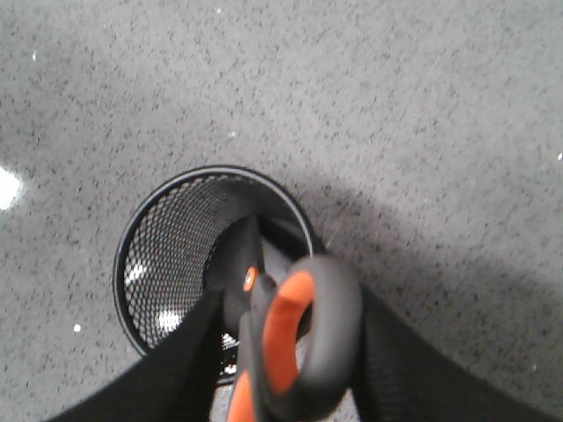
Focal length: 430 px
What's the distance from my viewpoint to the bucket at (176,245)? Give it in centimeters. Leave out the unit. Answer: 21.8
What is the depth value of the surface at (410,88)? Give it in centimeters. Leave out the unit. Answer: 28.0
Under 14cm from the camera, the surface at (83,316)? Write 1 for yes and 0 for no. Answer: 0
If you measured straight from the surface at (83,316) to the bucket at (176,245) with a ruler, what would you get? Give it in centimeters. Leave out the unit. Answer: 11.6
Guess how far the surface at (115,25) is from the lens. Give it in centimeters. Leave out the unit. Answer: 33.2
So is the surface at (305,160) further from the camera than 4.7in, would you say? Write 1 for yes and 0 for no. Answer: 1
